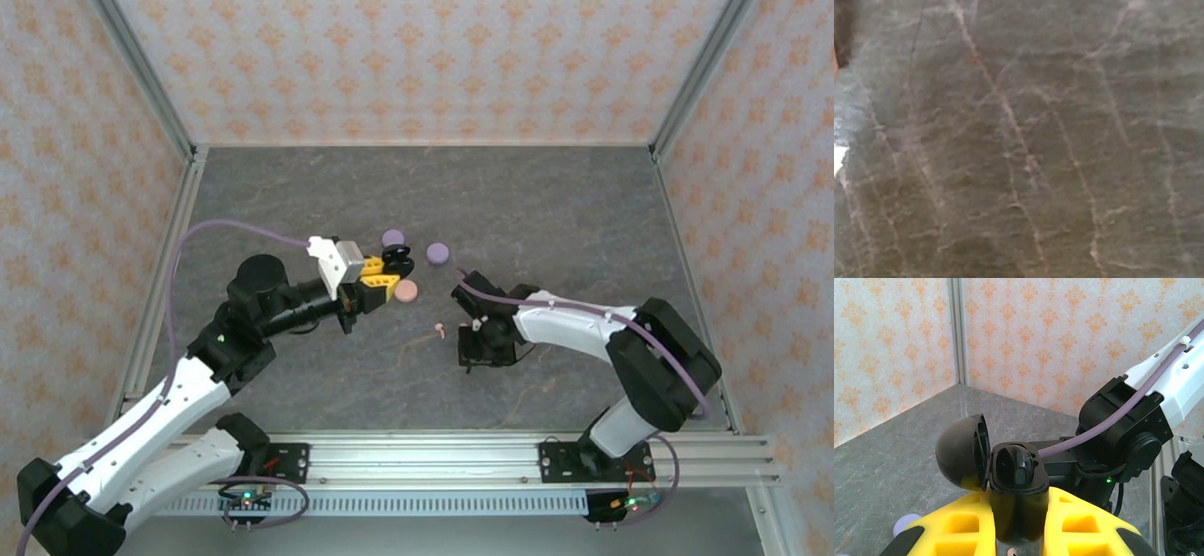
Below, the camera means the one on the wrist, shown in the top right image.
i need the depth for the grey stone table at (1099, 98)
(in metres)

Depth: 0.073 m.

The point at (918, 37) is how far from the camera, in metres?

0.071 m, roughly.

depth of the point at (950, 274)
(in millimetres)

85 mm.

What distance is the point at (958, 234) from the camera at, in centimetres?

The point at (958, 234) sits about 8.2 cm away.

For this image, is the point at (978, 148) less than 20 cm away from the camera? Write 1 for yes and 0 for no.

1

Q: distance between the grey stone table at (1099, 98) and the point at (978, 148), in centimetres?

Roughly 1.8 cm in a straight line.

